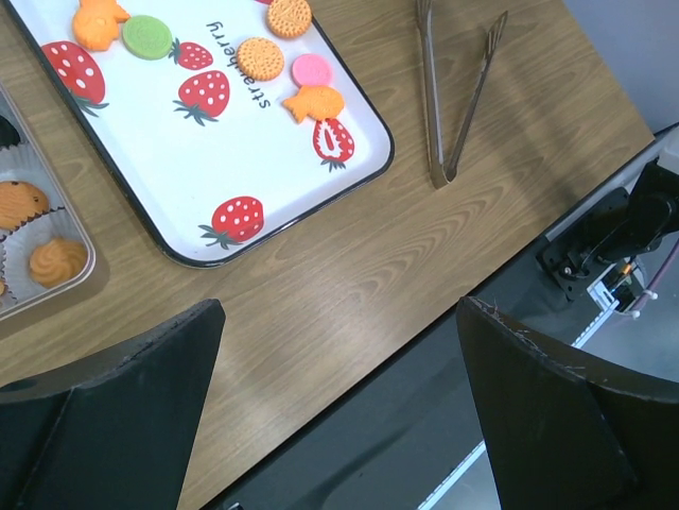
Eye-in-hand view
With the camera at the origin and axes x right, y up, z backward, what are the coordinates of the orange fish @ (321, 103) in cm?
-2.2, 16.1, -43.1
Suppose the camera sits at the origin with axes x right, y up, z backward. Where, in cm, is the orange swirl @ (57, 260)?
-22.3, -0.2, -32.1
